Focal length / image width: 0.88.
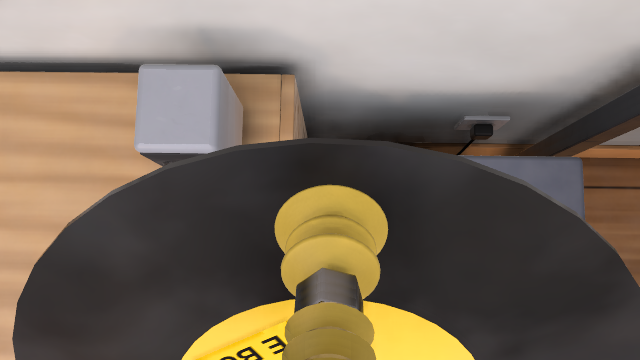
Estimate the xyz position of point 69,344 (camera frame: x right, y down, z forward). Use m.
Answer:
(-0.066, 0.044, 0.149)

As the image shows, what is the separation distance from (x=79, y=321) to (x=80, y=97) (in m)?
0.678

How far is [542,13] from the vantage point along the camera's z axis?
0.601m

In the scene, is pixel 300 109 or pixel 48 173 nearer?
pixel 48 173

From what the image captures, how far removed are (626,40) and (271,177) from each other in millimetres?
687

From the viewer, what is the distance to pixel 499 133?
1.165 metres

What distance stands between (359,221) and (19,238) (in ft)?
2.400

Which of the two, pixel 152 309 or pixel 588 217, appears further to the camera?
pixel 588 217

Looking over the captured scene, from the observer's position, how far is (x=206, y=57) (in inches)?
29.60

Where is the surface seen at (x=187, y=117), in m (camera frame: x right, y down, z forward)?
(-0.137, -0.064, 0.581)

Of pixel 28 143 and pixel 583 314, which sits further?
pixel 28 143

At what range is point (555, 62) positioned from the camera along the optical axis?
0.747m

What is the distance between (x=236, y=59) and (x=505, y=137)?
67.8 cm

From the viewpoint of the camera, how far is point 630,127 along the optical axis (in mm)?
803

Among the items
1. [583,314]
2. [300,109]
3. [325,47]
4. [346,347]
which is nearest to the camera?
[346,347]

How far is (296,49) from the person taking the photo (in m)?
0.717

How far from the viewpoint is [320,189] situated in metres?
0.117

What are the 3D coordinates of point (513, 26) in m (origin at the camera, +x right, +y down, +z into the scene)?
(0.218, -0.173, 0.635)

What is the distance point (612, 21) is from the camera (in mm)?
617

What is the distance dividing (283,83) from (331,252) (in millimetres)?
659

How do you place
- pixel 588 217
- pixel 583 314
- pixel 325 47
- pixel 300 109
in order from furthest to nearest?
1. pixel 588 217
2. pixel 300 109
3. pixel 325 47
4. pixel 583 314

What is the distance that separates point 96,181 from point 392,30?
0.423 m

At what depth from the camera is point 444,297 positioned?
13.5cm
